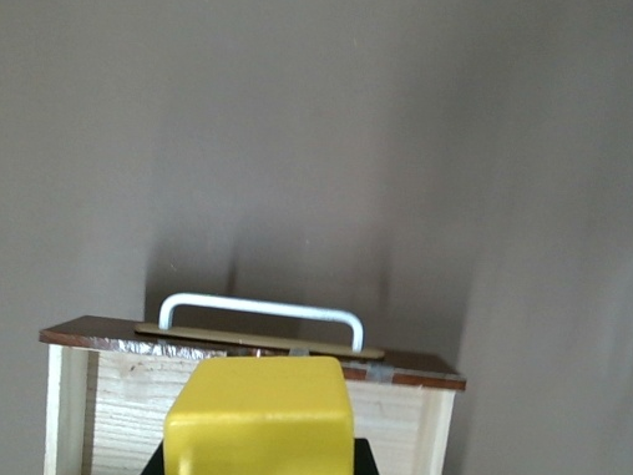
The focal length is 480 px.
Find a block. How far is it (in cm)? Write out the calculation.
Pixel: (257, 439)
Endpoints: (166, 468), (352, 468)
Size in pixels = 352 - 166 = 186 px
True size: about 4.9 cm
Depth = focal length * true size / size in pixels = 480 * 4.9 / 186 = 12.6 cm
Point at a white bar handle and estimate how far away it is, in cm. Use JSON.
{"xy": [290, 311], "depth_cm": 39.9}
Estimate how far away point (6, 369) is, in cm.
56.4
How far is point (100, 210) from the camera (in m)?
0.530
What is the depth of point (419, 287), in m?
0.540
